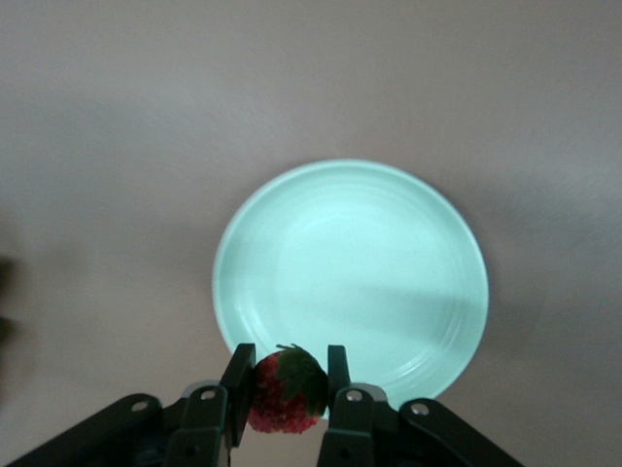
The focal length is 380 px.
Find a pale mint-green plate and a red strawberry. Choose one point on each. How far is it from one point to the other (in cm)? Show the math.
Pale mint-green plate: pixel (346, 253), depth ≈ 28.8 cm
Red strawberry: pixel (290, 398), depth ≈ 13.4 cm
Difference in the image plane ≈ 5.6 cm
Depth difference = 28.8 − 13.4 = 15.4 cm
Total distance = √(difference in the image plane² + depth difference²) = √(5.6² + 15.4²) = 16.4 cm
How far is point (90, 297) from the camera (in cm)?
33.7
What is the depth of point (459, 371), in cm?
27.1
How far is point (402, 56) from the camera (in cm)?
26.1
